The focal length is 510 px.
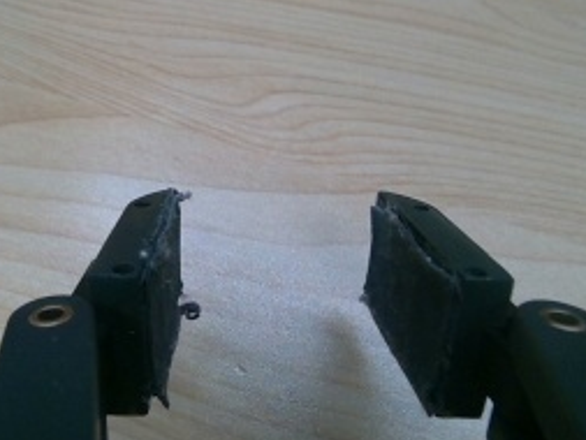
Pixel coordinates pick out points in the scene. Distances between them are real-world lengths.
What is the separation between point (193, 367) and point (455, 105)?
0.368ft

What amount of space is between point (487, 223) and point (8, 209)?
130 millimetres

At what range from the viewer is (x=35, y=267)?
0.399ft

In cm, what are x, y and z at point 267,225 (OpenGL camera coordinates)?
(-0.7, -0.2, -13.4)

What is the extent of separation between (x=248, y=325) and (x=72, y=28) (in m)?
0.124

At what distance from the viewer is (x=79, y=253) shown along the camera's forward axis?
12.4 cm

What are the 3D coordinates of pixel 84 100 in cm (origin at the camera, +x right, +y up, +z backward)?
(-6.5, 3.8, -15.1)

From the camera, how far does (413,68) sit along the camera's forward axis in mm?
170

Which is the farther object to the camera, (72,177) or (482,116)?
(482,116)

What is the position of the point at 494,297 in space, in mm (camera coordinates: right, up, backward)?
(28, -11, -74)

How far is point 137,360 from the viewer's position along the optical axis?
7.3 centimetres

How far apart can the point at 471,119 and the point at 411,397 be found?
0.088 meters

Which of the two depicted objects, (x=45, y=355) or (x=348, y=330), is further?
(x=348, y=330)

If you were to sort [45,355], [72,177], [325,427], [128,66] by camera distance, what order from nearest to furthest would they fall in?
[45,355] → [325,427] → [72,177] → [128,66]

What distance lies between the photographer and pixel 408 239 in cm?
8.8

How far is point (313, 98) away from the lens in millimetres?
160

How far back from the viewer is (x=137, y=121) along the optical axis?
5.85 inches

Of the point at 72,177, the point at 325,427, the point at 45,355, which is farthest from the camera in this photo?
the point at 72,177

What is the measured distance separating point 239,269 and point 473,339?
64 mm

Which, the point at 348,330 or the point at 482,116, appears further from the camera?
the point at 482,116

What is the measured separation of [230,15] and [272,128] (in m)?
0.055

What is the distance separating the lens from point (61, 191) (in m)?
0.134

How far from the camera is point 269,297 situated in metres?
0.124
